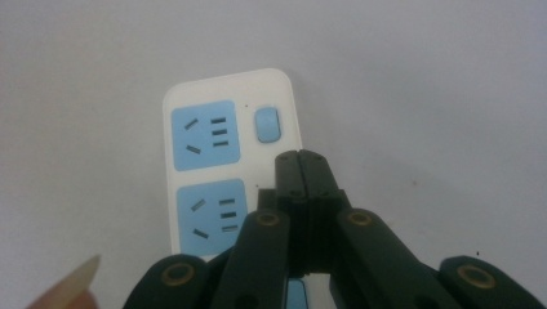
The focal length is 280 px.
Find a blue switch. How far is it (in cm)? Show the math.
Pixel: (266, 119)
Endpoints: (264, 107), (270, 141)
Apparent size = √((270 - 264)² + (141 - 107)²) = 35 px
True size ≈ 1.8 cm
Distance from the camera = focal length × true size / apparent size = 280 × 1.8 / 35 = 14.4 cm
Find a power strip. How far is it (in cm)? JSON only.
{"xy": [230, 120], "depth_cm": 14.3}
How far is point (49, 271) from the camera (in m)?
0.163
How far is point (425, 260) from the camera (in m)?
0.150
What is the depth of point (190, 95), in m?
0.149
